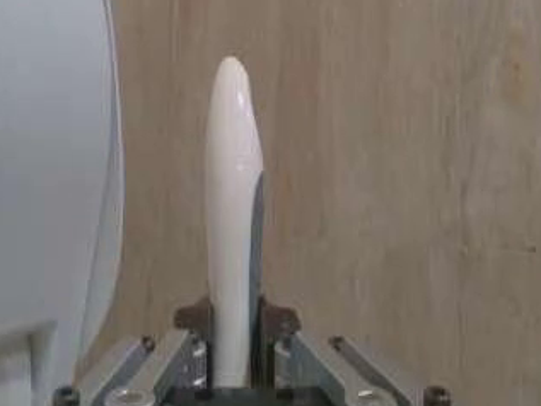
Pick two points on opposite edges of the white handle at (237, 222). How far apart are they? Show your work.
True span ≈ 2.0 cm
Opposite edges: (205, 222), (261, 222)
Apparent span = 261 − 205 = 56 px
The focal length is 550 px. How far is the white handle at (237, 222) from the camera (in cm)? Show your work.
Distance from the camera = focal length × true span / apparent span = 550 × 2.0 / 56 = 19.6 cm
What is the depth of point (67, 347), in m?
0.292
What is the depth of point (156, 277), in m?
0.645
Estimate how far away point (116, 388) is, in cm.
13.9
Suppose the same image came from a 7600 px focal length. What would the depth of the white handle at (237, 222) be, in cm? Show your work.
Distance from the camera = focal length × true span / apparent span = 7600 × 2.0 / 56 = 271.4 cm
